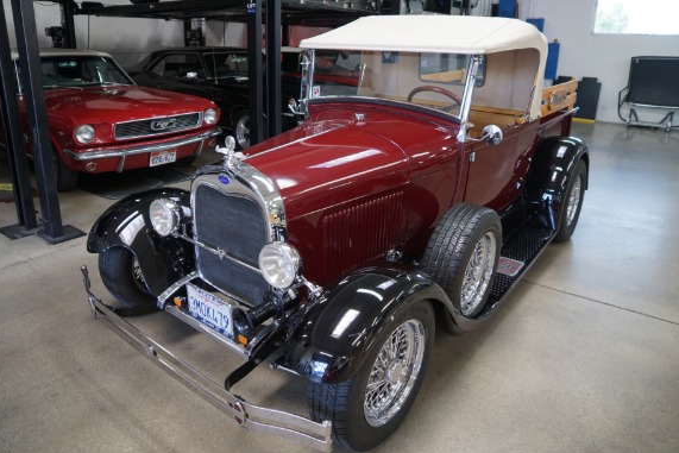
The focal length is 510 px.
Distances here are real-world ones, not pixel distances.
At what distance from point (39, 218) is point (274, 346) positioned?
13.0ft

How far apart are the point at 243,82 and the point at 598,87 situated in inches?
331

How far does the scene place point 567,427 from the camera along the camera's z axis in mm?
2454

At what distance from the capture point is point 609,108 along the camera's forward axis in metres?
12.0

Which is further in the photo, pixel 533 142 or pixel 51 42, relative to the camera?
pixel 51 42

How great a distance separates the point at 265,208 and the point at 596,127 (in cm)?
1100

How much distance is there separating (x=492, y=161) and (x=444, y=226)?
41.0 inches

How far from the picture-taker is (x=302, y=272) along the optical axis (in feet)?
7.80

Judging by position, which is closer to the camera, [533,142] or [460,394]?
[460,394]

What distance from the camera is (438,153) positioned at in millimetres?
3013

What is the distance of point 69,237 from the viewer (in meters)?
4.57

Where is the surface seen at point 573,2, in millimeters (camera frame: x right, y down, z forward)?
(5538, -5287, 12130)

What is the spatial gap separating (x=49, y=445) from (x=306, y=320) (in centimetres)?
133

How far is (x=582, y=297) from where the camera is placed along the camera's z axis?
371 centimetres

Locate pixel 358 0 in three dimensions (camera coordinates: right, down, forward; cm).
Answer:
(26, -308, 695)

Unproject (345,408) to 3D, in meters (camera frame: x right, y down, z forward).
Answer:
(0.02, 0.72, 2.02)

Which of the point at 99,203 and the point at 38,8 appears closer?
the point at 99,203

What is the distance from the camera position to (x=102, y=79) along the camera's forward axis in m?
6.81

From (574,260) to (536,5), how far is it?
10.7 metres

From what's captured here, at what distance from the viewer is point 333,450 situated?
2293 mm

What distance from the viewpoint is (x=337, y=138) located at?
2904mm

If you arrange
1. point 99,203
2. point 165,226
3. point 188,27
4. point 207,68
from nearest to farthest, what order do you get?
point 165,226, point 99,203, point 207,68, point 188,27

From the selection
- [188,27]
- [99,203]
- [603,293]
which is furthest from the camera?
[188,27]
